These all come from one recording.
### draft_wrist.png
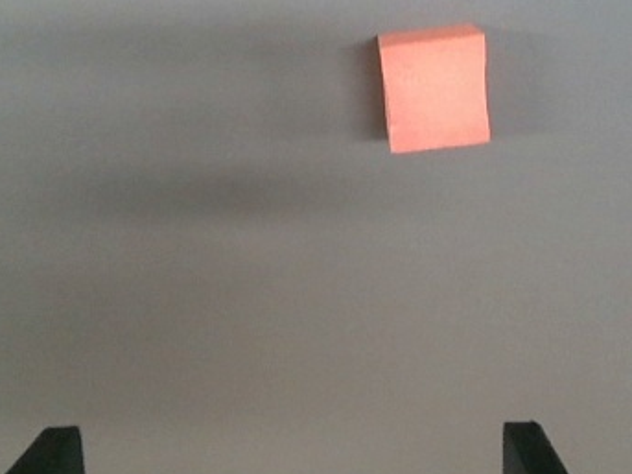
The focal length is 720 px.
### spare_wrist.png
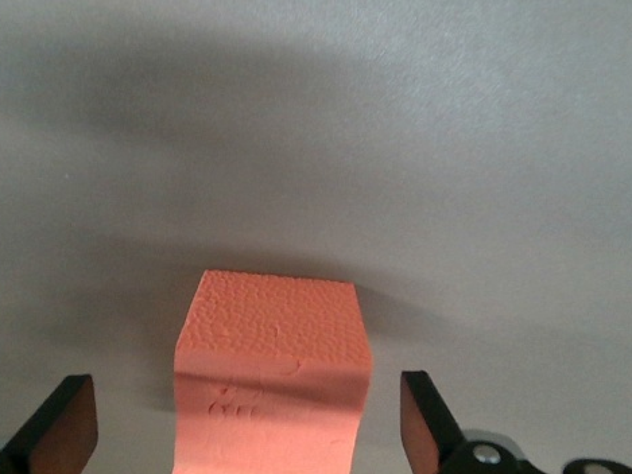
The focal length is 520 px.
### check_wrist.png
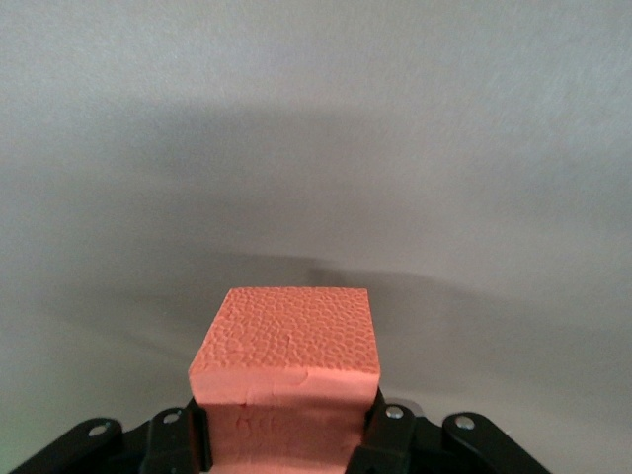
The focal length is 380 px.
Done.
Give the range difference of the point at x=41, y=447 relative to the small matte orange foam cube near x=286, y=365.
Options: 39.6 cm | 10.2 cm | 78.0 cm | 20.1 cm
20.1 cm
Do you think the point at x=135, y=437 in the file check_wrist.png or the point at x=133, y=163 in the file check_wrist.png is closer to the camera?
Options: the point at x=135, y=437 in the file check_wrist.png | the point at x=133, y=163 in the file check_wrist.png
the point at x=135, y=437 in the file check_wrist.png
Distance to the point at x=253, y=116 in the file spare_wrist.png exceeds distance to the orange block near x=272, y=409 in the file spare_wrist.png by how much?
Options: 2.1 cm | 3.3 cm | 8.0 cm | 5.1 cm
3.3 cm
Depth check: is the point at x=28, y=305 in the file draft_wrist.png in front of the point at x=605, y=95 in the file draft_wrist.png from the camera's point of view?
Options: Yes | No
No
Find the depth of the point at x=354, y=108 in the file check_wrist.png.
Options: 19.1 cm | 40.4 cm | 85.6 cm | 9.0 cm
19.1 cm
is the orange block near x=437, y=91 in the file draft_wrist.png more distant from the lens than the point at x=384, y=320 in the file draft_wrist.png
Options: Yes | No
No
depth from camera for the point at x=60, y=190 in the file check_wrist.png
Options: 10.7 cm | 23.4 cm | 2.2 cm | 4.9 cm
23.4 cm
